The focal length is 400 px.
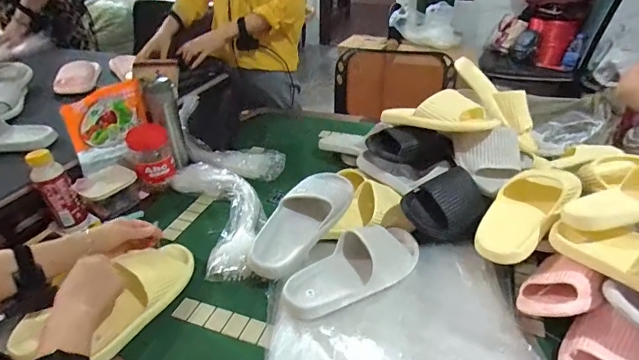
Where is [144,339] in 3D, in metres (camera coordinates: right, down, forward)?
(-0.256, 0.234, 0.581)

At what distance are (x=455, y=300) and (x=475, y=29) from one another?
6.931 ft

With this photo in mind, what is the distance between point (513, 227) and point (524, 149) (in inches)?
10.22

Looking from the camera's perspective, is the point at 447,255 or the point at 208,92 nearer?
the point at 447,255

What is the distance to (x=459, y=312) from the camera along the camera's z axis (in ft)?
1.85

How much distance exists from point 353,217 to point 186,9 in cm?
86.9

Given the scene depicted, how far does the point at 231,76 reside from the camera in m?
1.22

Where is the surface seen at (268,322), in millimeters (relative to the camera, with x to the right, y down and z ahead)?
(-77, 216, 602)

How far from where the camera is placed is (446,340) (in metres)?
0.53

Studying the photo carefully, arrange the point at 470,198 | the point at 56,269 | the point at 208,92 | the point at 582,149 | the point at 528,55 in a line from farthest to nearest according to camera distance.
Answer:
the point at 528,55 > the point at 208,92 > the point at 582,149 > the point at 470,198 > the point at 56,269

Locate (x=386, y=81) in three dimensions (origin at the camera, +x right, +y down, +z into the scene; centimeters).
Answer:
(35.9, -52.6, 211.4)

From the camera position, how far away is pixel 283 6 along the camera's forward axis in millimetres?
1085

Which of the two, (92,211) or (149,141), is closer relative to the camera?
(92,211)

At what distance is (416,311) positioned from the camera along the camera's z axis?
57.0 centimetres

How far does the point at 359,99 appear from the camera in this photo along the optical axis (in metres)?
2.21

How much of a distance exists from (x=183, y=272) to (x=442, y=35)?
6.056 feet

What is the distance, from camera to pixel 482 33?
2278mm

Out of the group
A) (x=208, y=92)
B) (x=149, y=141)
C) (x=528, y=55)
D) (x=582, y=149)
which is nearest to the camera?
(x=582, y=149)

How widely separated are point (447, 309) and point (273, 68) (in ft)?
2.90

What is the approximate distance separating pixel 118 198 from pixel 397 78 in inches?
63.57

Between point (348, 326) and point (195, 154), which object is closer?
point (348, 326)

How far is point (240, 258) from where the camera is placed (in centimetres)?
67.4

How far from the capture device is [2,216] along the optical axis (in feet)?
2.38
